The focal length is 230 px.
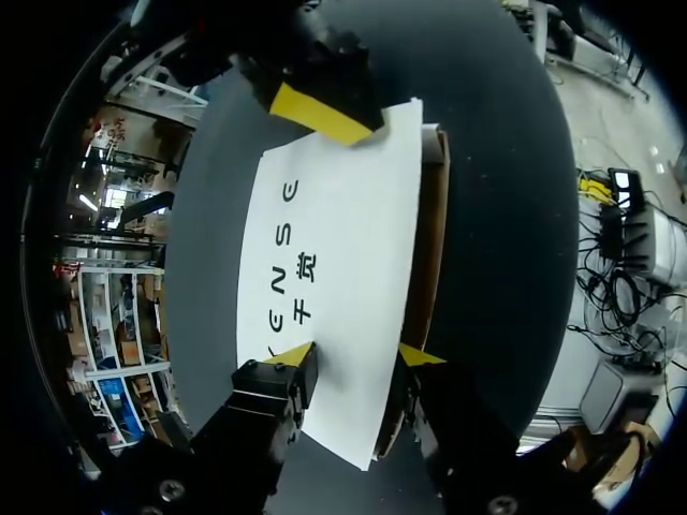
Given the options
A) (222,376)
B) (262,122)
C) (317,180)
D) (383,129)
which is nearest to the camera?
(383,129)

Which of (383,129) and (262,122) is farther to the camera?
(262,122)

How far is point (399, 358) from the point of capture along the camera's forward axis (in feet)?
0.314

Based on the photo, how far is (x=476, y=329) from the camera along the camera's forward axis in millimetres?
122

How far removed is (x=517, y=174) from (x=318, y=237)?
0.436ft

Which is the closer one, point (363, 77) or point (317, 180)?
point (363, 77)

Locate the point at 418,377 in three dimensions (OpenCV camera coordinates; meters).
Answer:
(0.025, 0.043, 0.076)

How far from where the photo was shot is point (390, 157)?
0.096 metres

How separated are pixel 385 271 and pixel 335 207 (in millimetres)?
44

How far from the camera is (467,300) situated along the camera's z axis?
0.412ft

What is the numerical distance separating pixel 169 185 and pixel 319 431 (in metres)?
4.092

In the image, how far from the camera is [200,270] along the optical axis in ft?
1.001

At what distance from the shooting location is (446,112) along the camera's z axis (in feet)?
0.434

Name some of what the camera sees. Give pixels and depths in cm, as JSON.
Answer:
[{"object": "box", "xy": [334, 247], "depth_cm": 10.9}]

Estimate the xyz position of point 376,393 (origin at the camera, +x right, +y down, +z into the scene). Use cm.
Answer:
(1.0, 5.8, 9.1)

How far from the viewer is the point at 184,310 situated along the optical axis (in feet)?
1.156

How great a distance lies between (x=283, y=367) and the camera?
8.2 cm

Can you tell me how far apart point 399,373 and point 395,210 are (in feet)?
0.235
